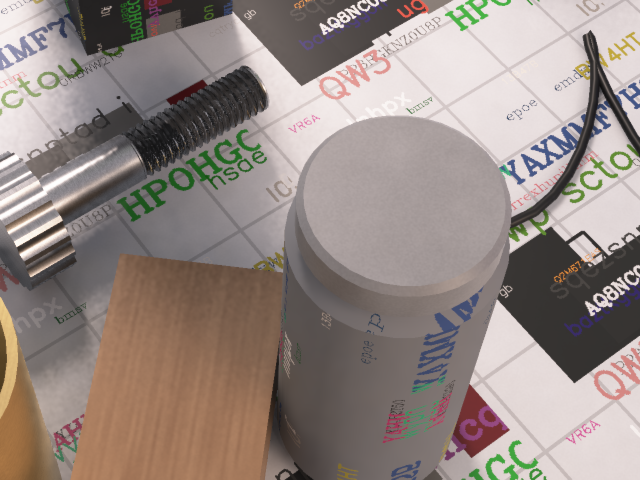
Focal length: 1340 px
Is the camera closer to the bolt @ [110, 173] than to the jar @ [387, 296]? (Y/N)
N
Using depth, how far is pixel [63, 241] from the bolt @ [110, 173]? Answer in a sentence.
Taking depth into account, pixel [63, 241] and the bolt @ [110, 173] are 3.4 centimetres apart.
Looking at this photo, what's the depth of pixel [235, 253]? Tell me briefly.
The z-distance from the camera to pixel [235, 253] is 51.1 centimetres.
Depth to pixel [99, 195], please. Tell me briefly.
Pixel [99, 195] lies at roughly 49.0 centimetres from the camera.
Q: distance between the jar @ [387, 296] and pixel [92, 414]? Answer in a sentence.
The 3D distance between the jar @ [387, 296] and pixel [92, 414] comes to 13.4 centimetres.
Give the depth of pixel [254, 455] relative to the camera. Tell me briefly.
The photo places pixel [254, 455] at a depth of 42.6 centimetres.
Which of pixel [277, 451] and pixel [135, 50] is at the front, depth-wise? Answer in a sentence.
In this photo, of pixel [277, 451] and pixel [135, 50], the one closer to the camera is pixel [277, 451].
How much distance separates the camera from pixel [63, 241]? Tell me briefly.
The camera is separated from pixel [63, 241] by 47.2 centimetres.
